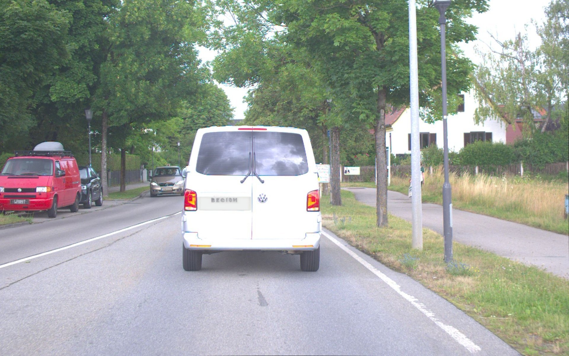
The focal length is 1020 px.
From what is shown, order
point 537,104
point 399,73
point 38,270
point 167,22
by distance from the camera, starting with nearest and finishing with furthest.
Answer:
point 38,270
point 399,73
point 167,22
point 537,104

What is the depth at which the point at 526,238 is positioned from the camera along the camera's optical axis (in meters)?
20.8

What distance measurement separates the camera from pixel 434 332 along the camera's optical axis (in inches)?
357

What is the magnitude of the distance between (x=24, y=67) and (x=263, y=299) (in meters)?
16.7

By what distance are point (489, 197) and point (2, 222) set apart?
16415mm

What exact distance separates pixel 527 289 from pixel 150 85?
3518 cm

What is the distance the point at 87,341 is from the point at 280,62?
23410 mm

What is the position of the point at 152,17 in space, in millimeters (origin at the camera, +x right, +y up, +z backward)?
(-5713, 6839, -44529)

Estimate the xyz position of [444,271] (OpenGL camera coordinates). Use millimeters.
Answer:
(2163, -1287, -13543)

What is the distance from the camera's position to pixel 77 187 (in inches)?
1284

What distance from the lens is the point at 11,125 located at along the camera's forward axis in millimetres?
26527

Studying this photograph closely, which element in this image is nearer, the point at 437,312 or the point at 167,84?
the point at 437,312

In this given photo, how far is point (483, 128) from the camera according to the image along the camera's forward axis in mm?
72598

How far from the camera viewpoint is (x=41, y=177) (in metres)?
30.6

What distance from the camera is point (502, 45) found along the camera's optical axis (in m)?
65.7

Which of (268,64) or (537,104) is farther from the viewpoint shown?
(537,104)

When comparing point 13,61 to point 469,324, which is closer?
point 469,324

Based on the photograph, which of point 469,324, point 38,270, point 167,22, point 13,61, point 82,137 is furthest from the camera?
point 82,137

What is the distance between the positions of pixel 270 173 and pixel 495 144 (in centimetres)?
5511

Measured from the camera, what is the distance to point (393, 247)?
1748 centimetres

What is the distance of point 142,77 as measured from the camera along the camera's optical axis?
44.9 meters

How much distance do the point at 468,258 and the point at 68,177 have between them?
1871 cm

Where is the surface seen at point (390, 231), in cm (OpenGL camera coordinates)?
(225, -117, -2112)
